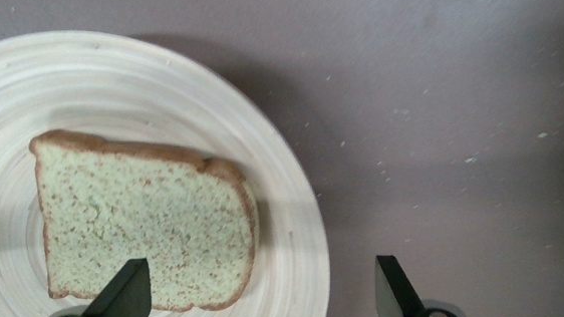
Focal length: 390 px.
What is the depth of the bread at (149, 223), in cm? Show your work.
Real span ≈ 13.7 cm
Endpoints: (42, 212), (257, 236)
Span in pixels = sqrt((257 - 42)^2 + (236 - 212)^2) = 216 px
Depth = focal length * real span / span in pixels = 390 * 13.7 / 216 = 24.7 cm
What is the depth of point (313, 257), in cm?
23.0
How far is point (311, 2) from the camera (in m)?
0.244
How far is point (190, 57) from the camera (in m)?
0.256
